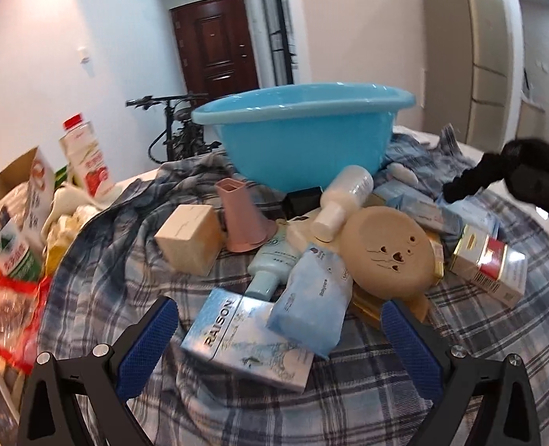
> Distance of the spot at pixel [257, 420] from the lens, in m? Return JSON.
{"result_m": 0.114}
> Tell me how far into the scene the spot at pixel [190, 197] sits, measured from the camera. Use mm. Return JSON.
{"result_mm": 326}
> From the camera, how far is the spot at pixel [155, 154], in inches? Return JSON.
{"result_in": 65.3}
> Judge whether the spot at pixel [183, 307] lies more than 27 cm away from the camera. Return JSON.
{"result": false}
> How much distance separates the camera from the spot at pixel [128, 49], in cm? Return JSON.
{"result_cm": 126.3}
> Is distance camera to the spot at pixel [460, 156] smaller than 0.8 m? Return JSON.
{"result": true}
